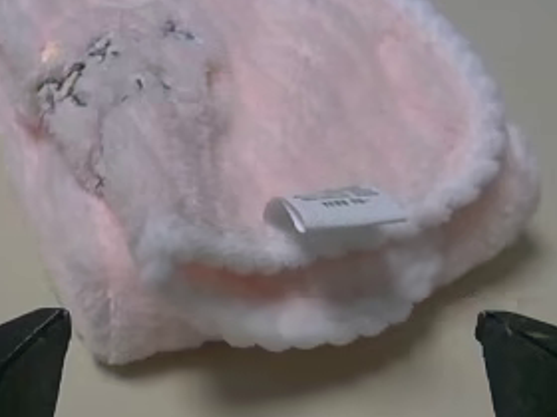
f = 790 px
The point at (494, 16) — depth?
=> 14.7 in
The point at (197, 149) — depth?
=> 7.7 in
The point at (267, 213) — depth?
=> 7.4 in
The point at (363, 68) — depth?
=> 9.3 in
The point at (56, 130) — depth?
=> 8.6 in
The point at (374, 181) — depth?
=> 8.3 in
